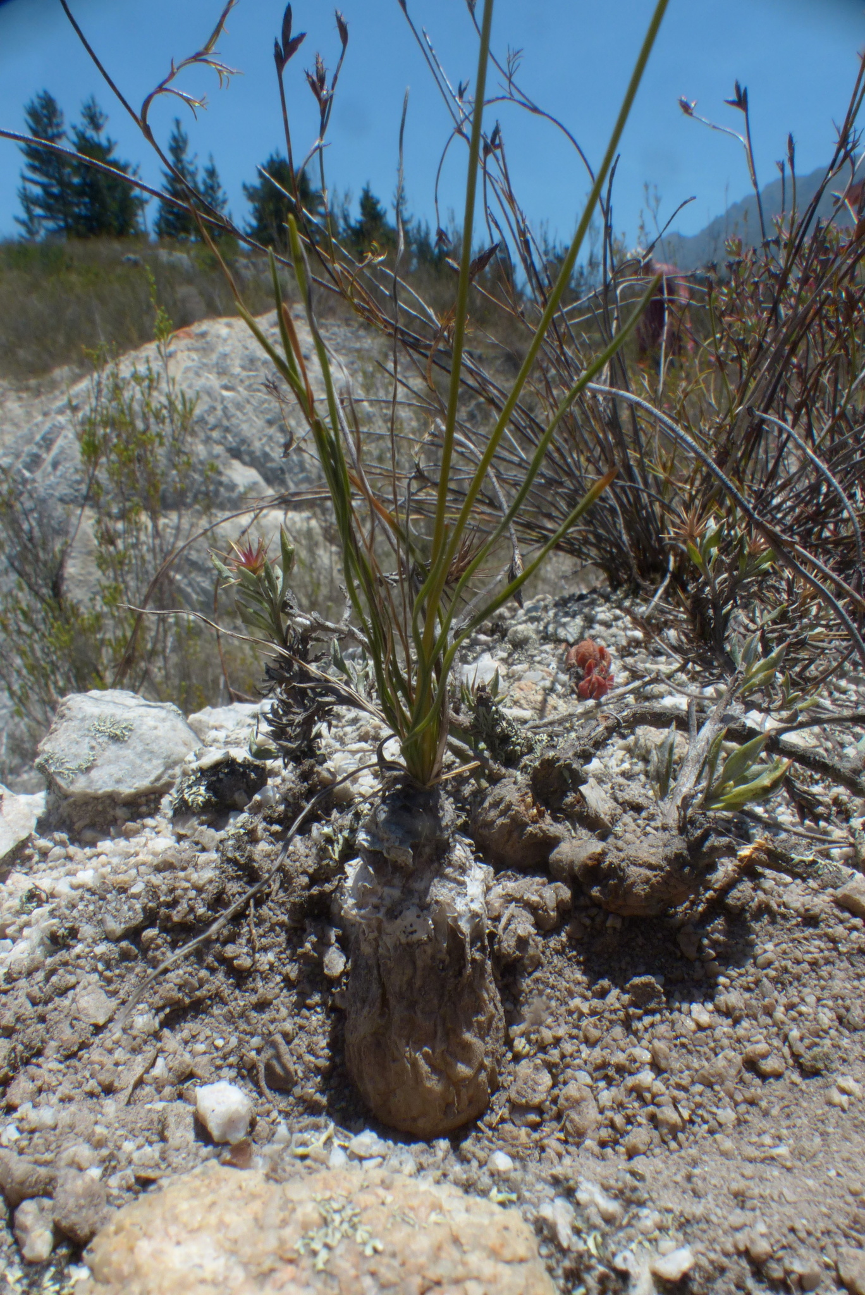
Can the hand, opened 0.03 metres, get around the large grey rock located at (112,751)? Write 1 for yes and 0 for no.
0
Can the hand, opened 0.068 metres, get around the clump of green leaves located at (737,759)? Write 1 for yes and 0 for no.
1
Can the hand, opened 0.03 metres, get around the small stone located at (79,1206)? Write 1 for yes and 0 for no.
1
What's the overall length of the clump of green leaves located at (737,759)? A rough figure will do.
It measures roughly 0.05 metres.
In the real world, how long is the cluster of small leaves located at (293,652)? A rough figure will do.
Somewhere around 0.07 metres.
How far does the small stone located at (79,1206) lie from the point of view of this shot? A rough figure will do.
Depth: 0.18 metres.
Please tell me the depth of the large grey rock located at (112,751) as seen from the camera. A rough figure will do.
Estimated at 0.33 metres.
